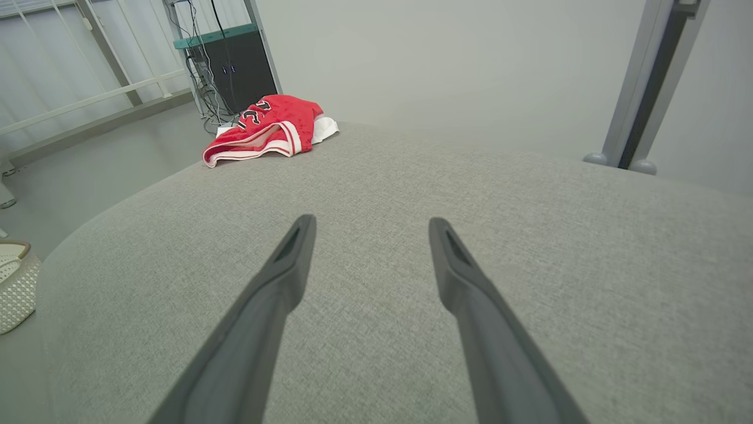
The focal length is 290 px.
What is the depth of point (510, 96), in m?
0.581
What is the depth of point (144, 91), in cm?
213.7
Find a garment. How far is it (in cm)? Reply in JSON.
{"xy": [283, 124], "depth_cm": 42.3}
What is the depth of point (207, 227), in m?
0.299
